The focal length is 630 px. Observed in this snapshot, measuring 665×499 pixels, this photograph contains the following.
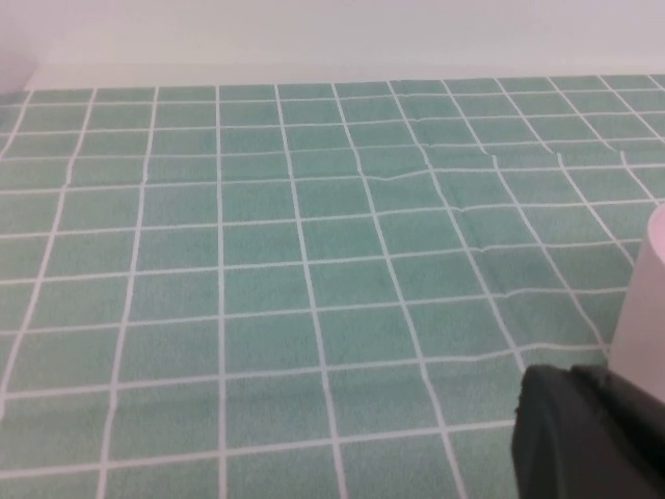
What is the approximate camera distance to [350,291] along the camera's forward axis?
337 mm

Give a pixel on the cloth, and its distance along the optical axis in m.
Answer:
(416,173), 0.437 m

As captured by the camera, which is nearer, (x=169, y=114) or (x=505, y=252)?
(x=505, y=252)

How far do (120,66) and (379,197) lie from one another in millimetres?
277

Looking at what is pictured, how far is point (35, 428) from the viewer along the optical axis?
0.27m

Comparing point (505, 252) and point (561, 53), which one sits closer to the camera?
point (505, 252)

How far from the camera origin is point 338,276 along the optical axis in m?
0.35

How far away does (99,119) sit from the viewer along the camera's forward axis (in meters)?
0.48

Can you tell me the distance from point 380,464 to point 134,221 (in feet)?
0.69

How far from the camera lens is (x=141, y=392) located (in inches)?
11.09

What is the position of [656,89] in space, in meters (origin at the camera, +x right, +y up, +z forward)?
(0.295, 0.151, 0.569)

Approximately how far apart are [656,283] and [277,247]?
0.642 ft

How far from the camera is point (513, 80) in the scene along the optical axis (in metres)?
0.57

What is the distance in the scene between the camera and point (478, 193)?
42.0cm

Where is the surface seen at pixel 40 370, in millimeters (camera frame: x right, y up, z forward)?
(-130, -51, 289)

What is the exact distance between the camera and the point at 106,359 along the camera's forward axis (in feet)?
0.97

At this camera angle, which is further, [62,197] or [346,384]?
[62,197]

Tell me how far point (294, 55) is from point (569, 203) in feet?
0.90
